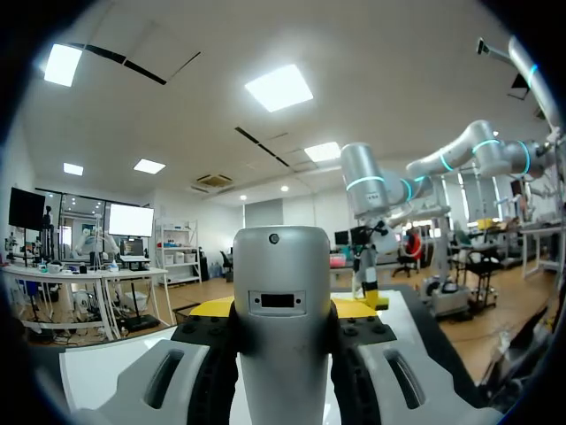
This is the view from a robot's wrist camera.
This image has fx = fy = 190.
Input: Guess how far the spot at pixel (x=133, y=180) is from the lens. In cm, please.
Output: about 334.2 cm
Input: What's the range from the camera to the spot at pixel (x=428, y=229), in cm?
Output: about 396.9 cm
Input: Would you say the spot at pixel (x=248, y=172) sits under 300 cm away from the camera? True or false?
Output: false
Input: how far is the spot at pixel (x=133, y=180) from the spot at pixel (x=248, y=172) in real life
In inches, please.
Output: about 117.3 in
